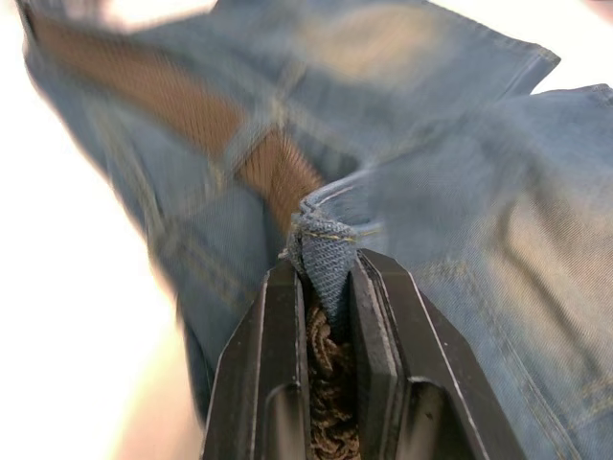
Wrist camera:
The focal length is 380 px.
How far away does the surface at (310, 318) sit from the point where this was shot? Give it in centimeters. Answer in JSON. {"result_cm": 7.7}
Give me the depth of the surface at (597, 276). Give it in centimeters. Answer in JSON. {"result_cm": 18.4}
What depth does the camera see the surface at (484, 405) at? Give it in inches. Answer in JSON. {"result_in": 2.2}
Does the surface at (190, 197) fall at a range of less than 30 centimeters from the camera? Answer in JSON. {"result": true}
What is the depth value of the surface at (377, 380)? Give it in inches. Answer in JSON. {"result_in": 2.4}
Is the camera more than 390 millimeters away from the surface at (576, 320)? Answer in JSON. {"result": false}
